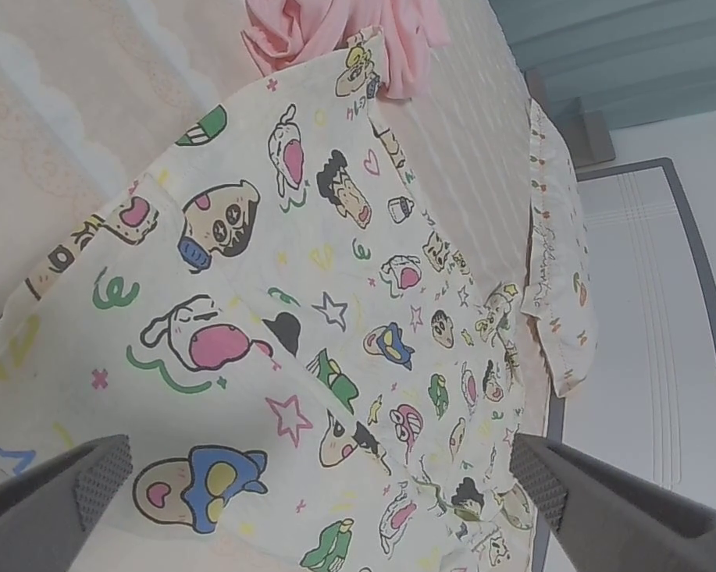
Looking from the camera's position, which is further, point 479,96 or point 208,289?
point 479,96

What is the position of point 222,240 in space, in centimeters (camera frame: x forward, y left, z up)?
(18.6, 6.5, 2.1)

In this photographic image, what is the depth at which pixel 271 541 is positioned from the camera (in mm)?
184

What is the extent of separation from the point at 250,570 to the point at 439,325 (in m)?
0.270

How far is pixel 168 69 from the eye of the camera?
171mm

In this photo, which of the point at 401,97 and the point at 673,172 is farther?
the point at 673,172

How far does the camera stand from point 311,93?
0.238m

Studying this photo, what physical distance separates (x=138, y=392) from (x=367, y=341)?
0.574 feet

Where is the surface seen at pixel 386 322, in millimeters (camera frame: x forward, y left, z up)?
(310, -21, -28)

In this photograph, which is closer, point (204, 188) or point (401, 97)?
point (204, 188)

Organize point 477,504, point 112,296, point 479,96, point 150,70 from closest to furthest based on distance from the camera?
point 112,296 < point 150,70 < point 477,504 < point 479,96

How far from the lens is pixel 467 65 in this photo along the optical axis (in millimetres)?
635

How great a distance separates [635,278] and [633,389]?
0.343 metres

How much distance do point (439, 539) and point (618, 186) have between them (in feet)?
4.618

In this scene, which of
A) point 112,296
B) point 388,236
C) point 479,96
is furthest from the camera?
point 479,96

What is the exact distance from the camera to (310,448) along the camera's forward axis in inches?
7.76

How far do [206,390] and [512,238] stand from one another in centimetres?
66.2

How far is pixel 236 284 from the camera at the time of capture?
0.194m

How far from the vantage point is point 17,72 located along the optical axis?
0.359 ft

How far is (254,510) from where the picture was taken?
17.5cm

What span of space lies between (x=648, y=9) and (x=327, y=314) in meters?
1.714

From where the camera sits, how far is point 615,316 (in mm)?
1027

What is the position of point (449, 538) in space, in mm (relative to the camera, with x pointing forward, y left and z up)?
(336, -85, -228)
